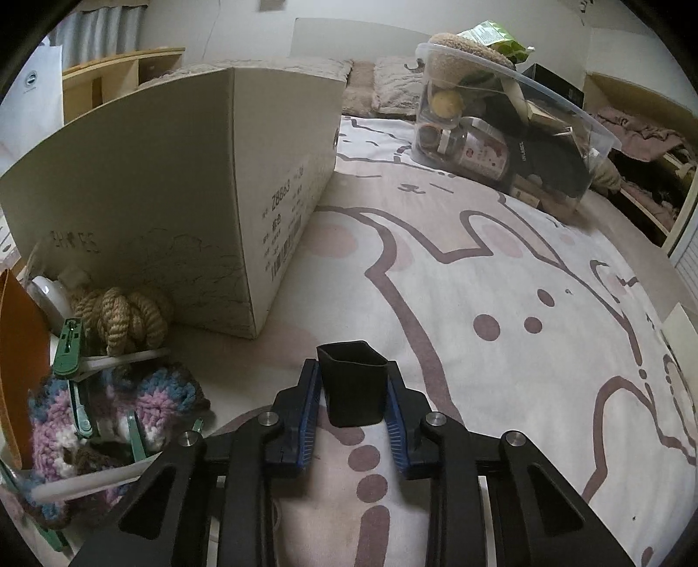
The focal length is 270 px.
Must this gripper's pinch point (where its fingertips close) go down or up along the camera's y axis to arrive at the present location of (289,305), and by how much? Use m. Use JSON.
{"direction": "up", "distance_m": 0.034}

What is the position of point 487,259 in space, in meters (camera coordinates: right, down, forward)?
(0.117, -0.035, 0.209)

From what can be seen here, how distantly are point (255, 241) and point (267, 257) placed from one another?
0.063 feet

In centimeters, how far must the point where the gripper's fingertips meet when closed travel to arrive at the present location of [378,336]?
2.4

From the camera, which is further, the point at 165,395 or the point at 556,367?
the point at 556,367

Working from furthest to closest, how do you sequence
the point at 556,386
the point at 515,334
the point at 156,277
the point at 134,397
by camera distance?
the point at 515,334 → the point at 556,386 → the point at 156,277 → the point at 134,397

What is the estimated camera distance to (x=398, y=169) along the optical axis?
1.141 feet

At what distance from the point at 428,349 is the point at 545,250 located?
0.763 feet

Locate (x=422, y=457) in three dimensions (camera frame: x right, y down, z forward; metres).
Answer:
(0.020, 0.045, 0.065)

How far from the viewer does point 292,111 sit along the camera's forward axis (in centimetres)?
9.8

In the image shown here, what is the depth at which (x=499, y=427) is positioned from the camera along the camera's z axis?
106 mm

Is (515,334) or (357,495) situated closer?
(357,495)

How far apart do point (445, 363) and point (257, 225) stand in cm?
11.1

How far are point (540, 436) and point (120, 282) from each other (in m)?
0.235

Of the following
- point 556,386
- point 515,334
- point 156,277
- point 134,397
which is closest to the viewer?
point 134,397

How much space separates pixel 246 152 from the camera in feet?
0.235

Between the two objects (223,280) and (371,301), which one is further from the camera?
(371,301)

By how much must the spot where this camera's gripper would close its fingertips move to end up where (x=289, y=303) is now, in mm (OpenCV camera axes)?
(-36, -35, 18)

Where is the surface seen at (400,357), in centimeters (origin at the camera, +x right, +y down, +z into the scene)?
(2.4, 2.9, 13.1)

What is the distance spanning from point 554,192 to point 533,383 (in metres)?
0.396

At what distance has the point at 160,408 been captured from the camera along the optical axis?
0.245 feet

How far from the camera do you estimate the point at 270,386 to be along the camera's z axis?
0.363 ft

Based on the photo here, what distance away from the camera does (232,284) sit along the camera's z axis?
0.101 meters

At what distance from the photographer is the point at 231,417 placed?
9.6cm

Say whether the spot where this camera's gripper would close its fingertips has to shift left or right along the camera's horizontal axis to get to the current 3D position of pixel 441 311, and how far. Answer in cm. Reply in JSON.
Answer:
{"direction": "right", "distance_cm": 5.4}

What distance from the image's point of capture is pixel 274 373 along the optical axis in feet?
0.379
